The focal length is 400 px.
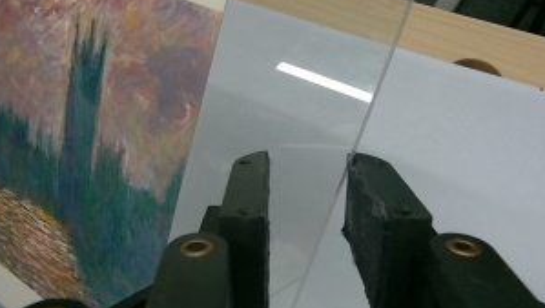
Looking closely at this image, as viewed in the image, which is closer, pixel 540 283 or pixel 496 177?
pixel 540 283

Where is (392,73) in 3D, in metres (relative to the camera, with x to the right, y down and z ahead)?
(0.106, -0.071, 0.350)

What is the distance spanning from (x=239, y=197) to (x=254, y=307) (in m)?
0.022

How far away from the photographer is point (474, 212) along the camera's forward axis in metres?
0.270

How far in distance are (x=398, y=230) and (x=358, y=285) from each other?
0.626 ft

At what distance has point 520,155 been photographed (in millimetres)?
291

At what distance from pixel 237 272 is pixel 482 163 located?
267 millimetres

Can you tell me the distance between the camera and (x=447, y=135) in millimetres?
307

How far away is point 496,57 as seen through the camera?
0.379 metres

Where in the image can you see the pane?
[327, 79]

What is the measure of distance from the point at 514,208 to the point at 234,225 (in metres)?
0.260

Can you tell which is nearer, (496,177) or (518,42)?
(496,177)

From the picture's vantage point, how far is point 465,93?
0.327 metres

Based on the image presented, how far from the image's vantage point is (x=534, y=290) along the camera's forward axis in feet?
0.781

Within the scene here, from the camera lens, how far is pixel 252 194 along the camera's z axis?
0.279 ft

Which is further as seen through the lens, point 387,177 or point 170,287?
point 387,177

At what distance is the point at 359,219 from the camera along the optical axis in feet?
0.301

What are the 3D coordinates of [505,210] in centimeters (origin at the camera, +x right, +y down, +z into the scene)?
(16.0, 3.9, 26.9)
